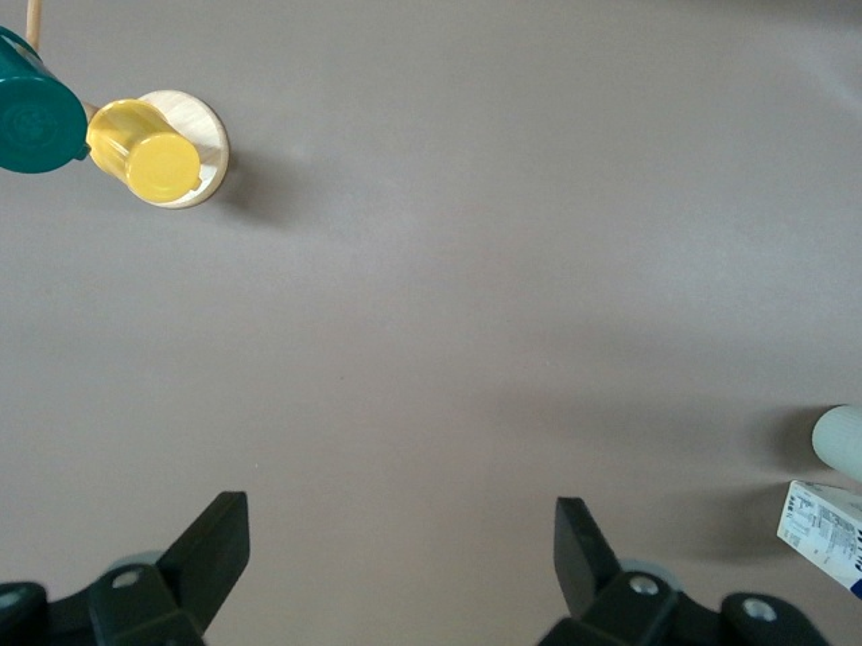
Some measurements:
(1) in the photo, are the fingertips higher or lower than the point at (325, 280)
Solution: In the photo, the fingertips appear lower than the point at (325, 280).
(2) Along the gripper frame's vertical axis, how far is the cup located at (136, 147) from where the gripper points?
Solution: It's 19.1 centimetres up.
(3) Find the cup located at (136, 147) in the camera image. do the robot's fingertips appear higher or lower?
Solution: The robot's fingertips are lower in the camera image.
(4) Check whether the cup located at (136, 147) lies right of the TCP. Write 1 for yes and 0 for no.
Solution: 0
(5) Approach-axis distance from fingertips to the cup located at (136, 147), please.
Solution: Estimated 29.2 centimetres.
